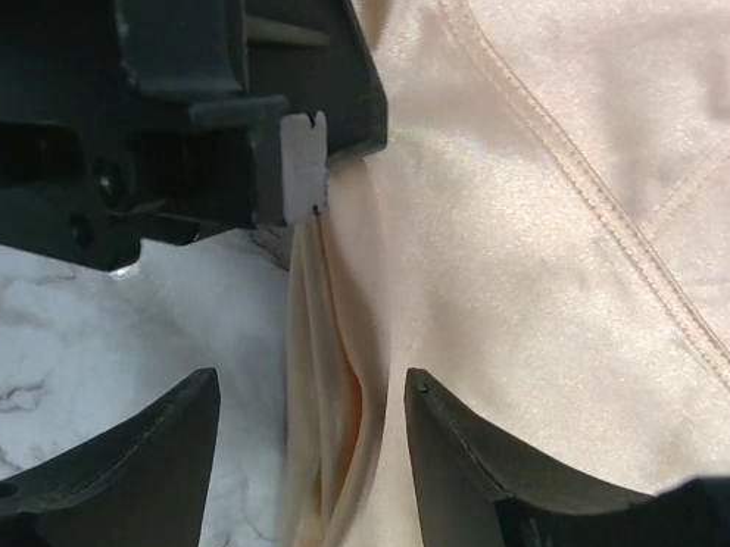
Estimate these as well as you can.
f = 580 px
Query: What is the depth value of the napkin near (565, 246)?
Options: 6.8 in | 9.7 in
Result: 6.8 in
Query: What's the z-distance of the surface at (234, 388) from the camera?
Options: 3.6 in | 6.7 in
Result: 6.7 in
Query: Can you tell if the surface at (593, 2) is more than 4 in away from the camera?
Options: Yes | No
Result: Yes
Query: How much distance separates the camera from the surface at (448, 515)?
Options: 6.3 in | 3.7 in
Result: 3.7 in
Query: The surface at (648, 249) is how far from the napkin near (565, 246)?
Options: 0.6 in | 1.0 in
Result: 1.0 in
Query: please estimate depth for the surface at (0, 391)
Options: 3.6 in | 6.4 in | 2.0 in | 11.2 in
Result: 6.4 in
Query: Is the gap between the camera and the surface at (136, 318) smaller than 10 in?
Options: Yes | No
Result: Yes
Query: How far does the surface at (648, 249) lie from the point of view of this shot?
Options: 7.0 in | 3.6 in | 1.8 in | 0.9 in
Result: 7.0 in
